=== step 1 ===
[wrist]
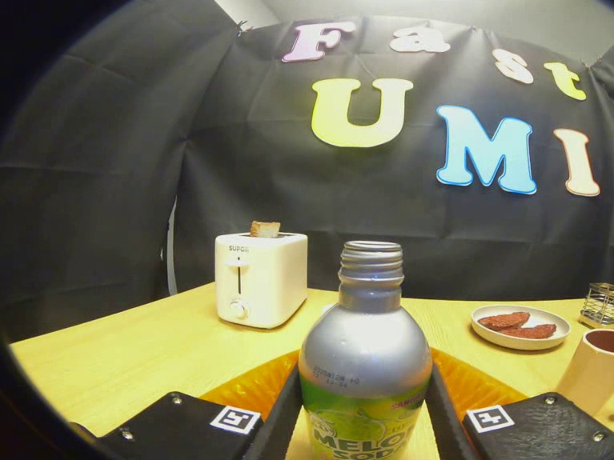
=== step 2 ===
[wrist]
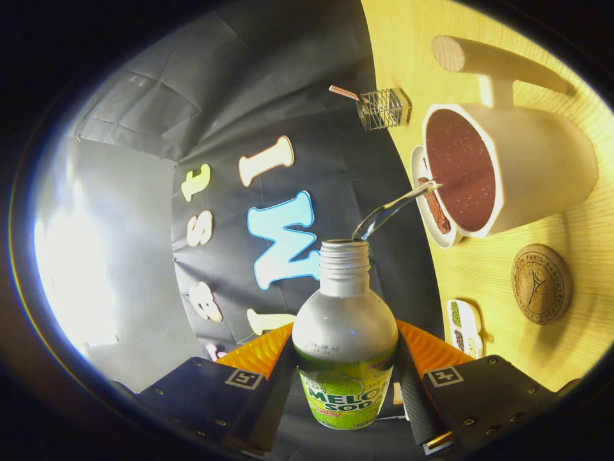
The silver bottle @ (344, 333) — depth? 91 mm
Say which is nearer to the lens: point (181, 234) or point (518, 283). point (518, 283)
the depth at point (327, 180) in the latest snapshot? 667 mm
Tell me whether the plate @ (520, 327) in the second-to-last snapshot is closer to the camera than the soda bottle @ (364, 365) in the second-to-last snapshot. no
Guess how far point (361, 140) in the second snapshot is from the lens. 631 mm
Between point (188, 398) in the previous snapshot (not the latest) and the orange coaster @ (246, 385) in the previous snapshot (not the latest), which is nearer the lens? point (188, 398) in the previous snapshot (not the latest)
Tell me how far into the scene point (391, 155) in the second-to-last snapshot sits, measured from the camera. 641 mm
